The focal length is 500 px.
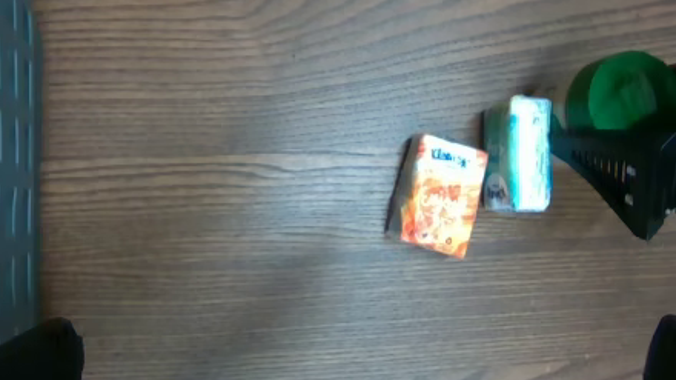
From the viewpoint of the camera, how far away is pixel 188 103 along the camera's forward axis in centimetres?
34.2

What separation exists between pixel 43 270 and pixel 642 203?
0.364m

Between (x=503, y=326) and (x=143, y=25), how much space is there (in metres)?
0.333

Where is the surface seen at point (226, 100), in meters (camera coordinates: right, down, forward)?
(-0.077, -0.062, 0.345)

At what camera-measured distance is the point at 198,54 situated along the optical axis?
34.4 centimetres

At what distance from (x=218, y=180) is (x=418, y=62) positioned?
167mm

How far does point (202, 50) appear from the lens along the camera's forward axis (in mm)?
344

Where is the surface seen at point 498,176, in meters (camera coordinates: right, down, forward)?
(0.108, -0.010, 0.336)

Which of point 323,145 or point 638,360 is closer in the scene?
point 323,145

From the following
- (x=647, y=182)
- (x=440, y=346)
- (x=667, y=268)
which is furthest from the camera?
(x=667, y=268)

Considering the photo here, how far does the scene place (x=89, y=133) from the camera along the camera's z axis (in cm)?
33.3

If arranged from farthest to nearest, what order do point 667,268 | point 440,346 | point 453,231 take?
point 667,268, point 440,346, point 453,231

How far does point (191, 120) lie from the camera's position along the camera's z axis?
13.46 inches

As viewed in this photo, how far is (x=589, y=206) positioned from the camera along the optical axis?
1.242 ft

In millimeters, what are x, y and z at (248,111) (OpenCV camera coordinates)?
(-63, -55, 347)

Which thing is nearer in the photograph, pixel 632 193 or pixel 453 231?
pixel 632 193

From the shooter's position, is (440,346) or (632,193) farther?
(440,346)

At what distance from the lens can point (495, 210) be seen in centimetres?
36.7

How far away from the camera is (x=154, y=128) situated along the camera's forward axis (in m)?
0.339

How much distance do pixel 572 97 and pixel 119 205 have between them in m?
0.300

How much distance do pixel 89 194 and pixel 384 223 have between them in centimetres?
20.0

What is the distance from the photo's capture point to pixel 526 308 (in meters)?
0.369

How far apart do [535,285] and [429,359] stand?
9.6 centimetres
